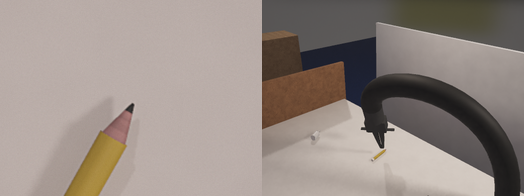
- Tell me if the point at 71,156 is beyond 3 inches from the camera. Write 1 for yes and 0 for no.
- 1
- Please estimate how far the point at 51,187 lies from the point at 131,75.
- around 2.1 inches
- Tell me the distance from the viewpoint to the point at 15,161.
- around 5.1 inches
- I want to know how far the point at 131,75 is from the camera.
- around 5.4 inches
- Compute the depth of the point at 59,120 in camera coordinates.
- around 5.2 inches
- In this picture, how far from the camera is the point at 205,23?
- around 5.6 inches
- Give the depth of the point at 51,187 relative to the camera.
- around 5.2 inches
